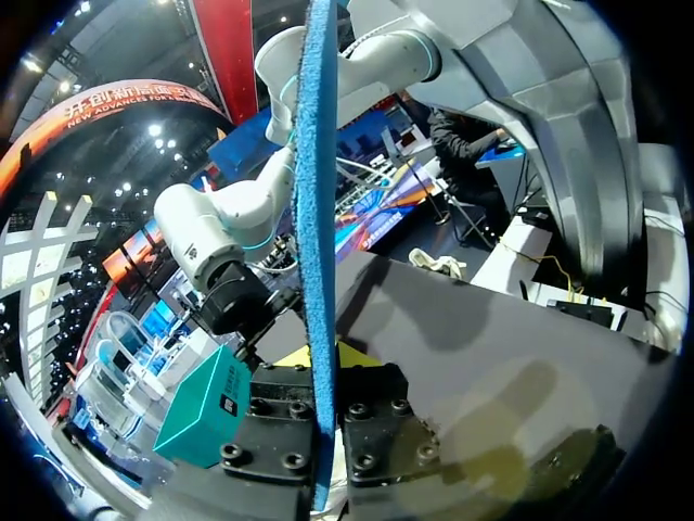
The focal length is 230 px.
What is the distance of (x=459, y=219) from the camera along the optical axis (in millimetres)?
1962

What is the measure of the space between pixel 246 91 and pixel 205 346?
5761 mm

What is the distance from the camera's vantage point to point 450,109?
0.365 m

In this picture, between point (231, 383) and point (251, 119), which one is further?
point (251, 119)

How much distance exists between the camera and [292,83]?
0.243 m

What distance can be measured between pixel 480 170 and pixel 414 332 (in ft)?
3.595

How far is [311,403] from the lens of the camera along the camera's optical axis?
0.224ft

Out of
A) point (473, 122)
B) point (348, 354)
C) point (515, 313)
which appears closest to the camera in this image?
point (348, 354)

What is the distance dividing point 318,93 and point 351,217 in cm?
239.7

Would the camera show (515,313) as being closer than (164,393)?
Yes

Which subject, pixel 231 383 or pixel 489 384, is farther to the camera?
pixel 231 383

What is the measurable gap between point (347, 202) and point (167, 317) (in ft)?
17.645

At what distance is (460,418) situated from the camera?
0.213 metres

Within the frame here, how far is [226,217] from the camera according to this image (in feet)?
1.161

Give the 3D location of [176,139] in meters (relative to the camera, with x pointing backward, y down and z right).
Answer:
(-3.819, -2.826, -3.834)

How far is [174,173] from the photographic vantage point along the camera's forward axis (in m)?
4.699

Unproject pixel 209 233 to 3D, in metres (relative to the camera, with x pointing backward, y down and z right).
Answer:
(-0.278, -0.036, -0.178)

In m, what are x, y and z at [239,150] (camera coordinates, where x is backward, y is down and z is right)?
(-1.933, -1.083, -0.992)

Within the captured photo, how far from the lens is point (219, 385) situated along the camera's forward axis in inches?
19.15

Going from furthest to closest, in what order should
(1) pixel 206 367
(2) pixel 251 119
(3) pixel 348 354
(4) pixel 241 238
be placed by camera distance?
(2) pixel 251 119 → (1) pixel 206 367 → (4) pixel 241 238 → (3) pixel 348 354

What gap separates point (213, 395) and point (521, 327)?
2.136 ft

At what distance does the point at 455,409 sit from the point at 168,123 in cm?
563.4

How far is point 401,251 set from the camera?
7.895ft
